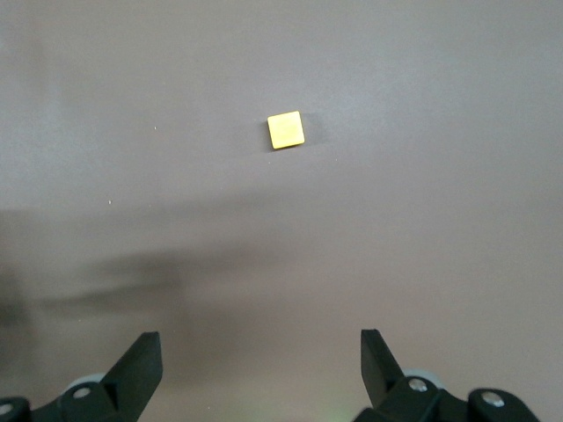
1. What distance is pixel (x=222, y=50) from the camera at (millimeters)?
About 548 mm from the camera.
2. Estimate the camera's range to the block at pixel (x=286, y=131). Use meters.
The depth is 0.528 m.
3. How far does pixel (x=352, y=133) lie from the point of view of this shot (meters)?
0.571 m from the camera.
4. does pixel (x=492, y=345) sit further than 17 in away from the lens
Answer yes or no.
yes
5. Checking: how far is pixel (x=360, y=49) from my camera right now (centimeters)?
Its depth is about 54.7 cm.
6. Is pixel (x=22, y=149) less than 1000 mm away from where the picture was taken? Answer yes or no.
yes
